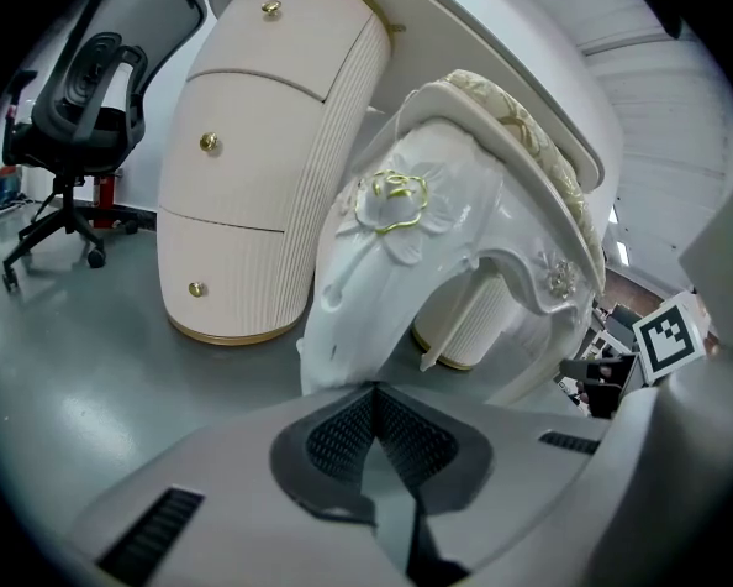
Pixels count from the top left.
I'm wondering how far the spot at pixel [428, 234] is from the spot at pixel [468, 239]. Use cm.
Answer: Measured in 3D, the distance from the spot at pixel [468, 239] to the spot at pixel [428, 234] is 2.6 centimetres.
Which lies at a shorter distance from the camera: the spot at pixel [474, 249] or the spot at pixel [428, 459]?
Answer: Between the spot at pixel [474, 249] and the spot at pixel [428, 459], the one closer to the camera is the spot at pixel [428, 459].
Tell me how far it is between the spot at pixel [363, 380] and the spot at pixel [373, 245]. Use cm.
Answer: Measured point to point, the spot at pixel [363, 380] and the spot at pixel [373, 245] are 8.2 centimetres apart.
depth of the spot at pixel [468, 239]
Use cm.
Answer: The camera sees the spot at pixel [468, 239] at a depth of 8.6 centimetres.
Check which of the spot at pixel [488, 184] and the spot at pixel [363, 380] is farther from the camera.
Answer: Comparing the spot at pixel [488, 184] with the spot at pixel [363, 380], the object at greater depth is the spot at pixel [363, 380].
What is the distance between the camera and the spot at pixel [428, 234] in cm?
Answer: In this image, the depth of the spot at pixel [428, 234] is roughly 7.8 centimetres.
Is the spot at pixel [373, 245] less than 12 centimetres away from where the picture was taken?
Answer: Yes
